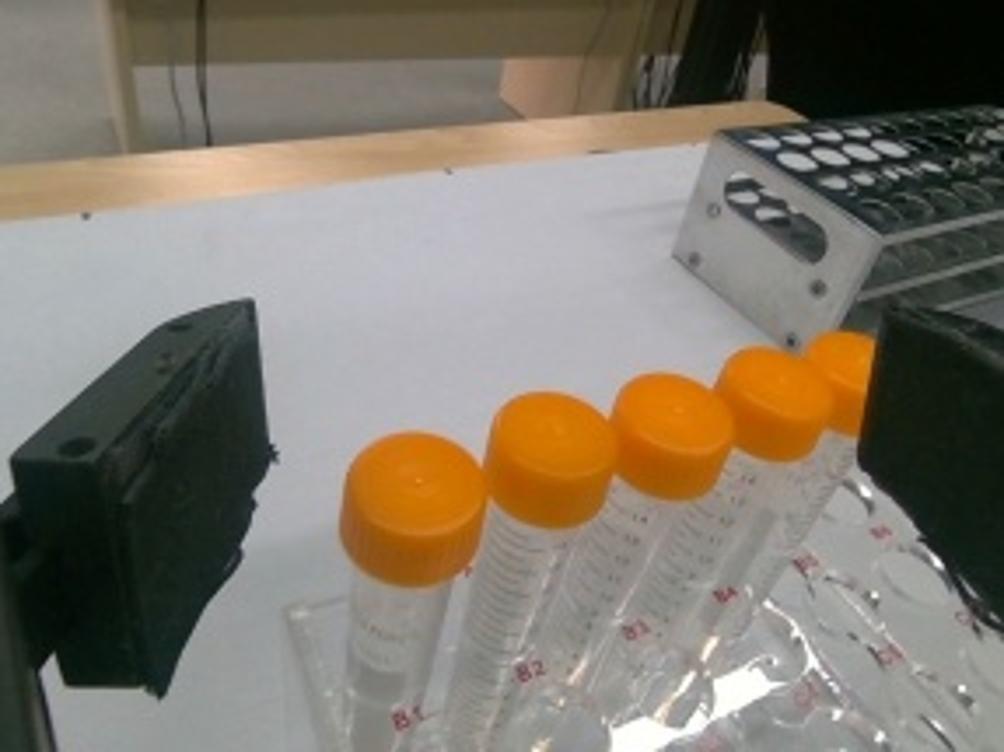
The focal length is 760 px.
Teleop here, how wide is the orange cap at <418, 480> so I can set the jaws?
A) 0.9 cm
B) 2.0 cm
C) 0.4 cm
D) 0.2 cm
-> B) 2.0 cm
